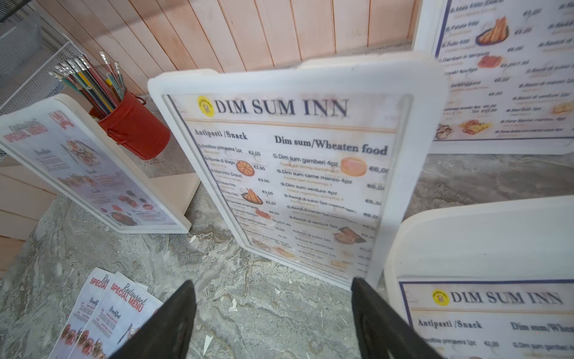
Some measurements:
Would a person carrying the Dim Sum Inn menu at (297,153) over to the menu holder at (50,135) have to move it toward the right or the left side of the photo?
Answer: Left
For the Dim Sum Inn menu to reach the menu holder at (50,135), which depth direction relative to the camera is needed: farther or closer?
Answer: Farther
